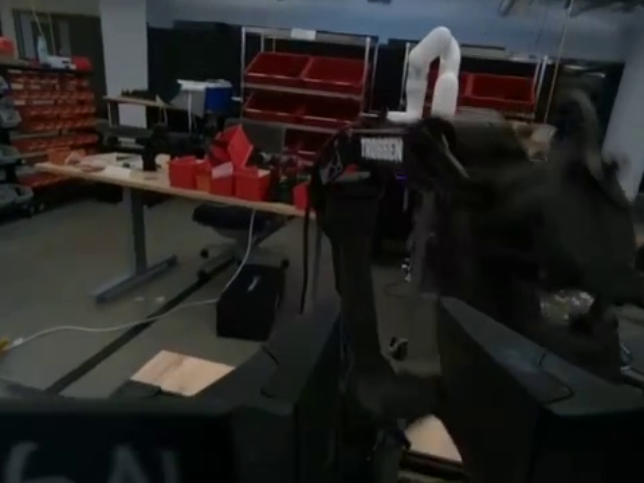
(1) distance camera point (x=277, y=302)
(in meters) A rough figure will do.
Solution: 2.57 meters
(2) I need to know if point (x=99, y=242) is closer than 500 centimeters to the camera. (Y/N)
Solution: Y
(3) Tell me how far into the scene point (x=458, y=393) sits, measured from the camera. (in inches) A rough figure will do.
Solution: 4 inches
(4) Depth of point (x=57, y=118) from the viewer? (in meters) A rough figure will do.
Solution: 4.26 meters
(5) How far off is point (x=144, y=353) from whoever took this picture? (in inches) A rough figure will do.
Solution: 88 inches
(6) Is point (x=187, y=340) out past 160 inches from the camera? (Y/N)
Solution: N
